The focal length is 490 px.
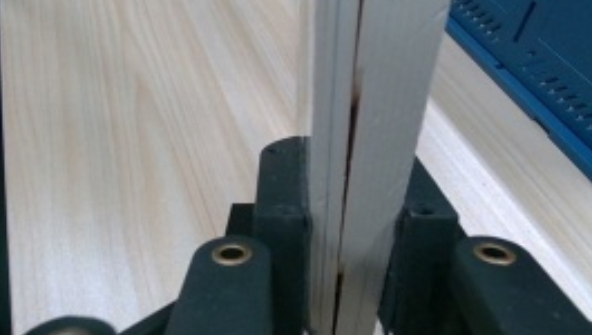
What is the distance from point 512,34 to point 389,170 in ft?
0.709

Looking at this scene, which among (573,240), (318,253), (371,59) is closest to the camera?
(371,59)

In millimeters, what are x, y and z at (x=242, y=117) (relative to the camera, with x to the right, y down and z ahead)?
(-27, -25, 241)

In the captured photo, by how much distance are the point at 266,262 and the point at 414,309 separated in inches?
1.11

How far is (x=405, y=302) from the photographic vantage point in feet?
0.267

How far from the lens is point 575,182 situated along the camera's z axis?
22.6 centimetres

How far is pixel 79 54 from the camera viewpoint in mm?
264

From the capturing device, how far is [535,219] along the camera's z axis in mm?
213

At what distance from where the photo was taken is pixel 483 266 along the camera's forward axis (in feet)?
0.229

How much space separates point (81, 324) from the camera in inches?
2.44

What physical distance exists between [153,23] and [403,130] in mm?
250

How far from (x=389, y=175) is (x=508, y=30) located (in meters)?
0.218

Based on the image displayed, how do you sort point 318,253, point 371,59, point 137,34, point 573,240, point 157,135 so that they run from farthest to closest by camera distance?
point 137,34 > point 157,135 > point 573,240 > point 318,253 > point 371,59

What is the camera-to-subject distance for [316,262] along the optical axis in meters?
0.082

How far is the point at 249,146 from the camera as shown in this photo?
0.755ft

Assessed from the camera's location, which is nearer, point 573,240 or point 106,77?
point 573,240

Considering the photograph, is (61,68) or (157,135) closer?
(157,135)

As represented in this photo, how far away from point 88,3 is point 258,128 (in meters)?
0.148

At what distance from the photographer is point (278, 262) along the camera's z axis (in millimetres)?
79

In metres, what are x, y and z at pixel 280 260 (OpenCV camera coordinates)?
(-0.003, 0.015, 0.079)

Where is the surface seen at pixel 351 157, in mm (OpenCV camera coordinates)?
(8, -2, 70)

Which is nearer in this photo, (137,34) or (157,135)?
(157,135)

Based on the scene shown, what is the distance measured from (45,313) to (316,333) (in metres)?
0.131
